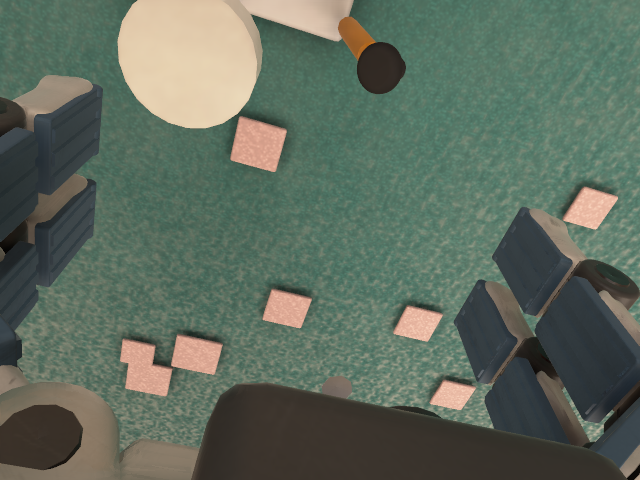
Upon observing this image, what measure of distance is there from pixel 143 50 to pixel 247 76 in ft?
0.128

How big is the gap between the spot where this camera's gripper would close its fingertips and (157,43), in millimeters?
92

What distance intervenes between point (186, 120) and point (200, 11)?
0.135ft

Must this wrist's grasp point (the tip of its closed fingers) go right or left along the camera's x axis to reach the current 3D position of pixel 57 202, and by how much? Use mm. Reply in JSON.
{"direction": "left", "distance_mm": 62}

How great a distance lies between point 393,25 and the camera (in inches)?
10.44

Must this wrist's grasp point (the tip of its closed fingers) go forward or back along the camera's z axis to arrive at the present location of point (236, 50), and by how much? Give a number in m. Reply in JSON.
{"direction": "forward", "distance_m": 0.034}

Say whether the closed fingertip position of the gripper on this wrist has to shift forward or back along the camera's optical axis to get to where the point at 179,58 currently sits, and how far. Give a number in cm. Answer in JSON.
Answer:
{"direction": "forward", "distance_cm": 3.5}

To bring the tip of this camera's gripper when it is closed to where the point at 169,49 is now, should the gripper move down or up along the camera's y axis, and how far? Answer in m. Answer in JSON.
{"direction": "up", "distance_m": 0.064}

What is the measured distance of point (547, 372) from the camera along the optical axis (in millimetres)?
130

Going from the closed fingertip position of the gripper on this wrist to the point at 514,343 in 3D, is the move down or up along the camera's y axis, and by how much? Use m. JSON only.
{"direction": "down", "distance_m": 0.035}

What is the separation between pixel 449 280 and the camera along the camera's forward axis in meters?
0.357

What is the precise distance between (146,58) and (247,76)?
0.038 metres

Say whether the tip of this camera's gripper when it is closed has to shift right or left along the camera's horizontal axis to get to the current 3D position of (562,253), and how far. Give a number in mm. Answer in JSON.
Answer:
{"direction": "right", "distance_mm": 67}

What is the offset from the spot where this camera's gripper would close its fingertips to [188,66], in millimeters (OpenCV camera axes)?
(-44, -59, 37)

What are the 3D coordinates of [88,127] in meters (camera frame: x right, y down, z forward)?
(-0.058, -0.028, 0.124)

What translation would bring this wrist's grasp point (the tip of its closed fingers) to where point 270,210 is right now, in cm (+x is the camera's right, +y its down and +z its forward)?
(-2.8, -1.3, 17.6)

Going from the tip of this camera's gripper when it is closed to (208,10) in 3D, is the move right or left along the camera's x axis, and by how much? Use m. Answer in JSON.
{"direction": "left", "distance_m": 0.035}

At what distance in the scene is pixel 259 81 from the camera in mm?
281

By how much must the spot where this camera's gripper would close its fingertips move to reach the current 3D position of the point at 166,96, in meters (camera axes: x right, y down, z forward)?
(-0.055, -0.050, 0.043)

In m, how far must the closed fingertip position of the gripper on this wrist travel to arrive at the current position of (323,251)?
0.194
